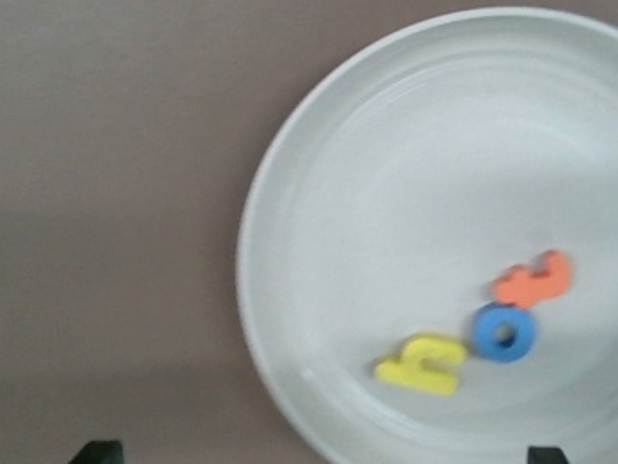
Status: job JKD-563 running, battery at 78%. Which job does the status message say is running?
The job running is JKD-563.
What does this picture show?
It shows a round plate on a brownish surface, with three small colourful pieces shaped like letters or numbers on it.
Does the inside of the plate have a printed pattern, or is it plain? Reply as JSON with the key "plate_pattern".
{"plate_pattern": "plain"}
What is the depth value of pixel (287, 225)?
About 27.1 centimetres.
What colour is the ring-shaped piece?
Blue
